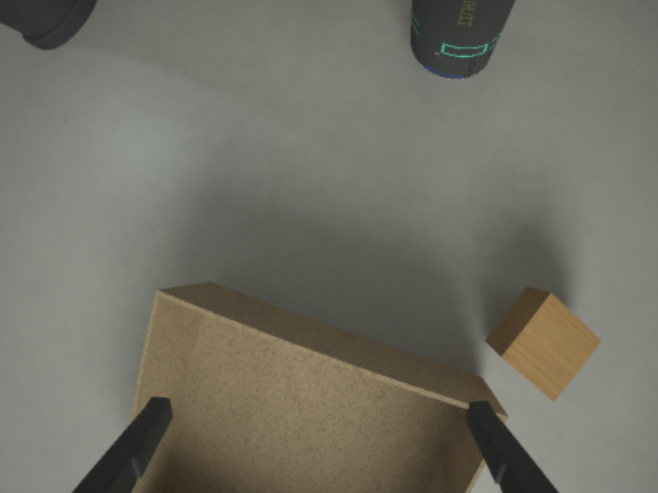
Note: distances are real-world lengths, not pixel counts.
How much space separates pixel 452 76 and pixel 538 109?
60 mm

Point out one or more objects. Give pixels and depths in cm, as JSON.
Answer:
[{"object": "bin", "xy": [296, 459], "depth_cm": 25.5}, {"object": "block", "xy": [542, 340], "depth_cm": 19.6}]

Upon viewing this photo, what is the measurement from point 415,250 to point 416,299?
0.030 meters

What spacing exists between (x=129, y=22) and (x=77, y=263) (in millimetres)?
205

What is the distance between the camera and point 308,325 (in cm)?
23.8

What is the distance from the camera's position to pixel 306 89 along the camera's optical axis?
0.859 ft

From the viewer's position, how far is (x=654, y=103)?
8.79 inches

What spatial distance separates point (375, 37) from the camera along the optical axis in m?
0.255

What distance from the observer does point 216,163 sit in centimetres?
27.0

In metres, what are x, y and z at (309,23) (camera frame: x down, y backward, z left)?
(-0.156, -0.262, 0.012)

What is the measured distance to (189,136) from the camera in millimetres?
274

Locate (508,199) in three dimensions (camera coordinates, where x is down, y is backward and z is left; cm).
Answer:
(-3.0, -24.1, -11.1)

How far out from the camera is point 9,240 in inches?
11.96

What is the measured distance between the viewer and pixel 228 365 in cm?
26.4
